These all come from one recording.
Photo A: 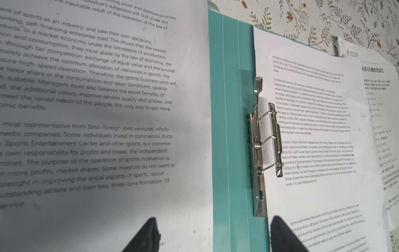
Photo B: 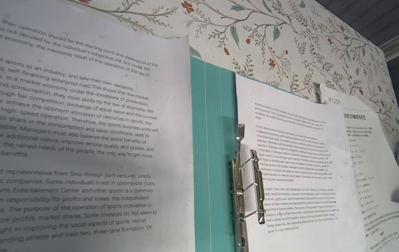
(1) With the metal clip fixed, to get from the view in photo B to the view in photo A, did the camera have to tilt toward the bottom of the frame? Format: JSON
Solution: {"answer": "yes"}
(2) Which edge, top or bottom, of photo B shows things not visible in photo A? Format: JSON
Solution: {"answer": "top"}
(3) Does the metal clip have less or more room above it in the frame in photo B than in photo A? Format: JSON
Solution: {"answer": "more"}
